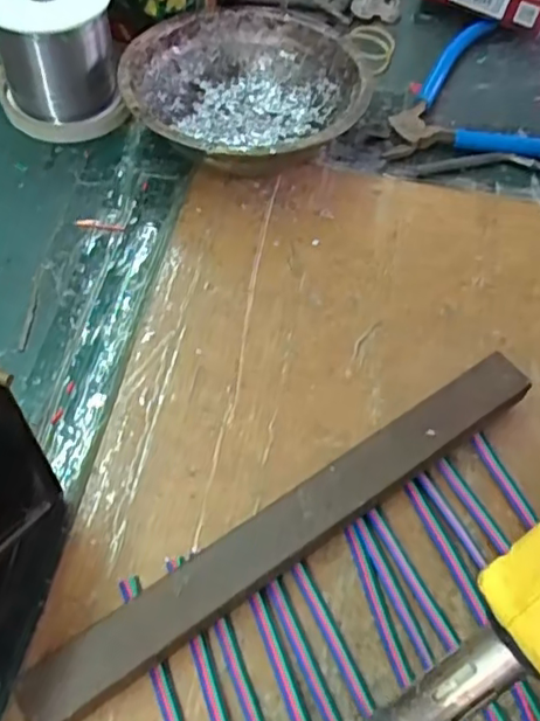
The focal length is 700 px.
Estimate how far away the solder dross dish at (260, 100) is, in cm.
37.4
